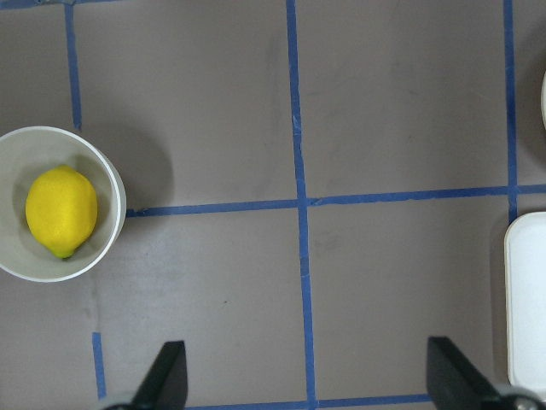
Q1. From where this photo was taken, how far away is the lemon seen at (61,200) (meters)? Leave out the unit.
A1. 0.399

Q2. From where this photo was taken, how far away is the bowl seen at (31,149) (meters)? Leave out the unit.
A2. 0.409

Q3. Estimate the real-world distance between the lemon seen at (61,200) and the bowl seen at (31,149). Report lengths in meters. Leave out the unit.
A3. 0.065

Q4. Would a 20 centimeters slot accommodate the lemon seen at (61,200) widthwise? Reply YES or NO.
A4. YES

